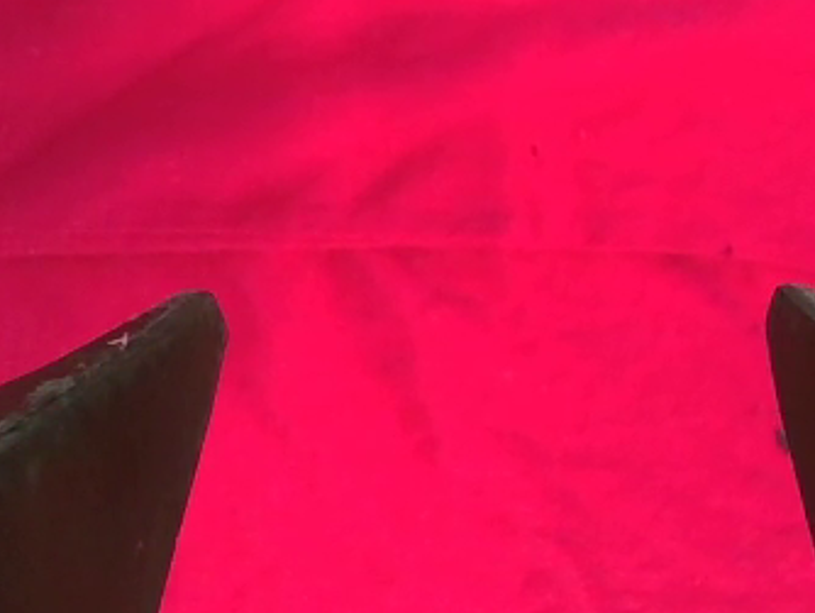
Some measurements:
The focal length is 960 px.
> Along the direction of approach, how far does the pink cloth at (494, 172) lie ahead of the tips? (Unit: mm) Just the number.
93
